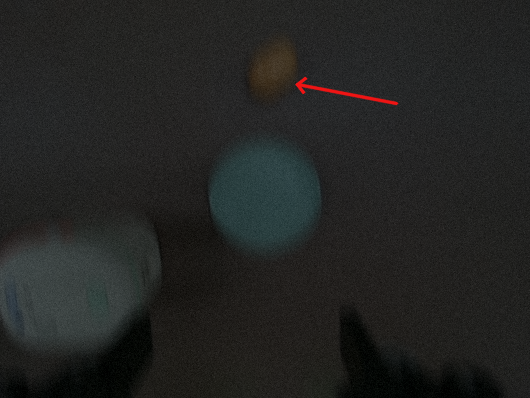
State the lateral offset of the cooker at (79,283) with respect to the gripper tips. left by 0.249 metres
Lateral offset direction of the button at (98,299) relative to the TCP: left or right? left
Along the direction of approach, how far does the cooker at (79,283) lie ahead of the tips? 0.263 metres
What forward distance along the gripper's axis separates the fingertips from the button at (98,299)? 0.266 metres
